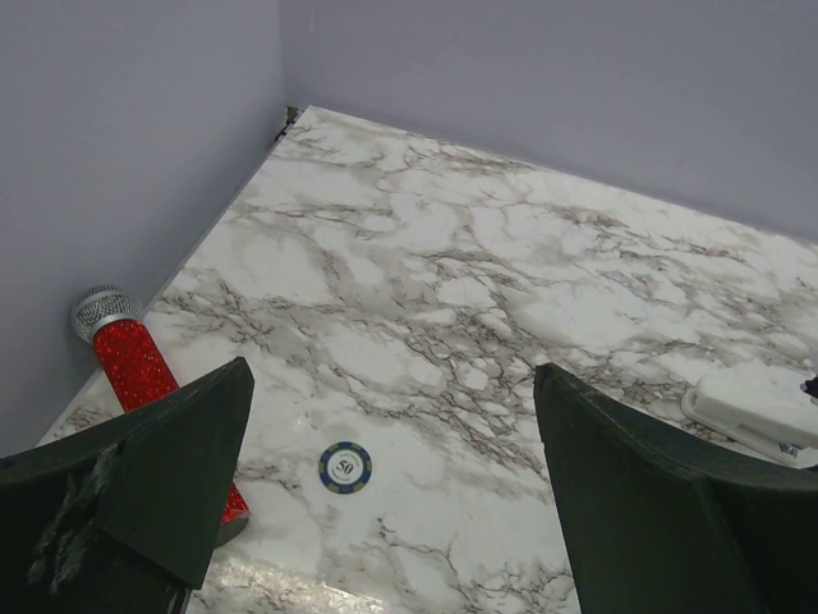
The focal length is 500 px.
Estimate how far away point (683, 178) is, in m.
0.627
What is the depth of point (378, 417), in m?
0.405
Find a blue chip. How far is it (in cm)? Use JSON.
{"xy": [345, 466], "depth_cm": 37.7}
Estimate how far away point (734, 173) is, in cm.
60.7
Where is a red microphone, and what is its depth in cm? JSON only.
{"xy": [106, 322], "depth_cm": 38.1}
